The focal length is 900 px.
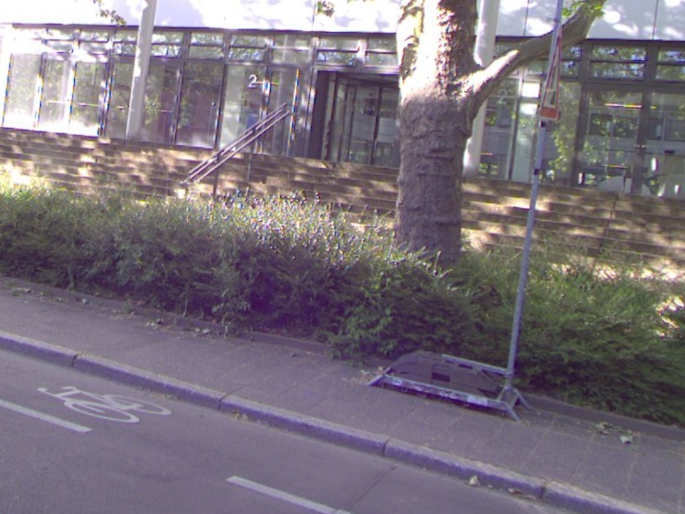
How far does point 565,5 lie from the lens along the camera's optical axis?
725 centimetres

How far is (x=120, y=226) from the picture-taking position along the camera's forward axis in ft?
31.2

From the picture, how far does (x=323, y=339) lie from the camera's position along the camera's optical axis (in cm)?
871

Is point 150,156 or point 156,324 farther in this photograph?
point 150,156

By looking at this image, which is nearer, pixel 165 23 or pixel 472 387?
pixel 472 387

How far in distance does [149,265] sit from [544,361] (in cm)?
391

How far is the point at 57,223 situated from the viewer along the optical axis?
1031cm

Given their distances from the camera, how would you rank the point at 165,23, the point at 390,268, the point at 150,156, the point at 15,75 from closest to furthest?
1. the point at 390,268
2. the point at 150,156
3. the point at 165,23
4. the point at 15,75

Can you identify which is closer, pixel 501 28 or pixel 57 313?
pixel 57 313

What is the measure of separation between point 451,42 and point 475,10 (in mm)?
374

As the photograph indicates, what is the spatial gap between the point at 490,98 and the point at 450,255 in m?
1.51

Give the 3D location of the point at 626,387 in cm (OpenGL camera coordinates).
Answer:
(219, -98, -795)

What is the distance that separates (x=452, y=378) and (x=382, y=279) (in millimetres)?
1207

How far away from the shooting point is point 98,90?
29.9 metres

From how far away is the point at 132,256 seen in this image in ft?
30.3

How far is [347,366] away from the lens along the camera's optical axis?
8.39 m

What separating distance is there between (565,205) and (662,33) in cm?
618

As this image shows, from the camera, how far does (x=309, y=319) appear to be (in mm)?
8984

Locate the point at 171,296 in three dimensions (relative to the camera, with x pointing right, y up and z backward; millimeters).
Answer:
(-1763, -402, -9241)

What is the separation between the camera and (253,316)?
908 cm

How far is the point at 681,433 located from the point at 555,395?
95 centimetres

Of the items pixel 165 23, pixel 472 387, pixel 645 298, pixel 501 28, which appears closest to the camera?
pixel 472 387

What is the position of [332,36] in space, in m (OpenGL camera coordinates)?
(-0.26, 5.27, -22.51)
